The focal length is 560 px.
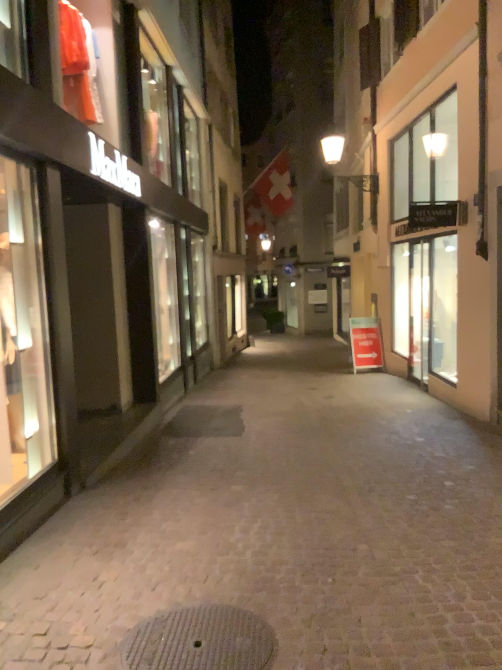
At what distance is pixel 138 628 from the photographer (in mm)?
2703

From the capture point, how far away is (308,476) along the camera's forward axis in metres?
4.89

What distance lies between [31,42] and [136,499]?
3529mm

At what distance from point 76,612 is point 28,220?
2.66 metres

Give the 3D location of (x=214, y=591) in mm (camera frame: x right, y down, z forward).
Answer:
(-191, 1414, 3016)

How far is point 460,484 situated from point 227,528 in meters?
1.98

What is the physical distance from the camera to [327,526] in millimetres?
3846

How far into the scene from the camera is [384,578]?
10.3 feet

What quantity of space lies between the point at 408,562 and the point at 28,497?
8.19 feet

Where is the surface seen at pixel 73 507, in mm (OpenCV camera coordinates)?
(-1314, 1338, 4180)

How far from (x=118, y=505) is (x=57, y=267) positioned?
1.89m

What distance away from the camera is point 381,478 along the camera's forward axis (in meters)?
4.75

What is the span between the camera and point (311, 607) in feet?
9.38

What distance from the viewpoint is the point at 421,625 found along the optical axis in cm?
269

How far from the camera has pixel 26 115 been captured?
3.75 meters

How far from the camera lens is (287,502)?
4.29 metres

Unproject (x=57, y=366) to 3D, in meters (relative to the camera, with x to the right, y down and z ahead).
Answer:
(-1.52, 0.31, 4.45)
